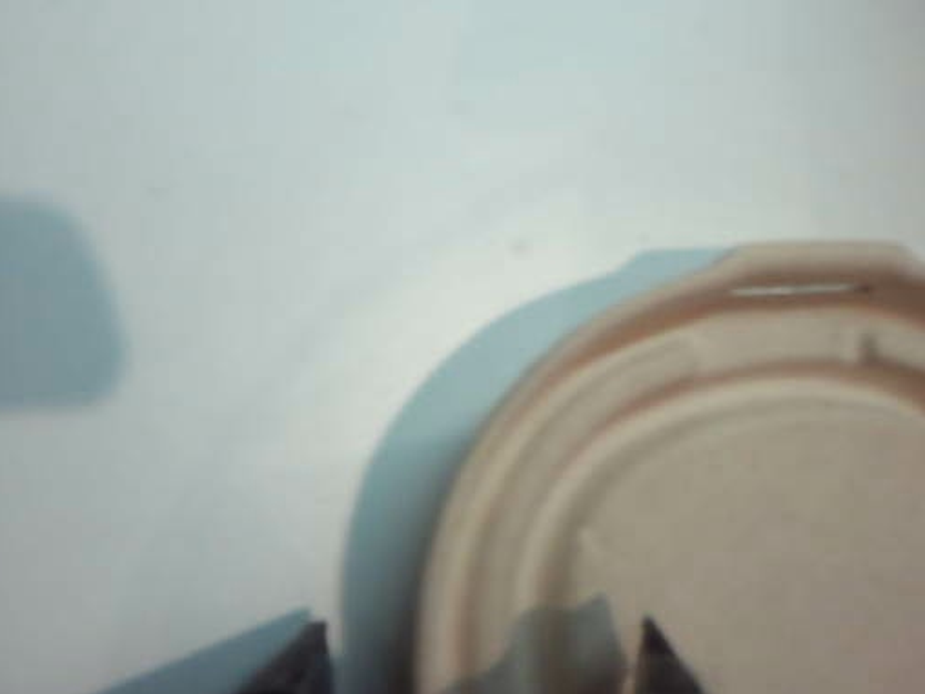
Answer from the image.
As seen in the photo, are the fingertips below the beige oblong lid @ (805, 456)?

yes

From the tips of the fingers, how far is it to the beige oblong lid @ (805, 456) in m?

about 0.063 m

